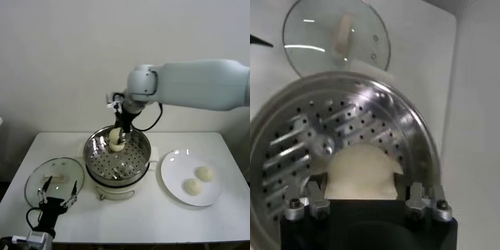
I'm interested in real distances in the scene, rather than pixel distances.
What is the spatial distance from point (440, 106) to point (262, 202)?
0.506 meters

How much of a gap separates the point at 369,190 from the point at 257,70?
0.425 metres

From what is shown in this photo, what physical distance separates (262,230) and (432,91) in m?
0.528

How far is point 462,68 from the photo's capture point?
65.5 cm

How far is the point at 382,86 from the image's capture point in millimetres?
348

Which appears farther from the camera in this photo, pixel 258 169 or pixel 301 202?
pixel 258 169

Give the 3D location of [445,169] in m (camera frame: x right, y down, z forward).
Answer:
(0.182, 0.117, 0.606)

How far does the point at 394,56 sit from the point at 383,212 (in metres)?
0.529

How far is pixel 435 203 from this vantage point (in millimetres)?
158

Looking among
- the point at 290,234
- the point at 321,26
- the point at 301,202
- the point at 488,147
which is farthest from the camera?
the point at 321,26

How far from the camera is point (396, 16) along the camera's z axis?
64.5 cm

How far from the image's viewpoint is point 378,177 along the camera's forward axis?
0.222 meters

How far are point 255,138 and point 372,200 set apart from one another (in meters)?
0.220

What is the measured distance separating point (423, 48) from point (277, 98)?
0.494m

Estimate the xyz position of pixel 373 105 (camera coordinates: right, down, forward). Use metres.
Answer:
(-0.004, -0.033, 0.382)

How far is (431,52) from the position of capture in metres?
0.663

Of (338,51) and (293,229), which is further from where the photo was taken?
(338,51)

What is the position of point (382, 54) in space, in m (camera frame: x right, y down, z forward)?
(0.017, -0.191, 0.605)

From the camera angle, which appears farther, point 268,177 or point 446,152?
point 446,152

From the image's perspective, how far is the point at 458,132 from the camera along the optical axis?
0.597 metres

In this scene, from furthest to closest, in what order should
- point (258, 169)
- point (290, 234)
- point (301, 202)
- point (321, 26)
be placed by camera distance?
point (321, 26) → point (258, 169) → point (301, 202) → point (290, 234)

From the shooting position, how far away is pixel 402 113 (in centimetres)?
36.4

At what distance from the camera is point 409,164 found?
14.95 inches
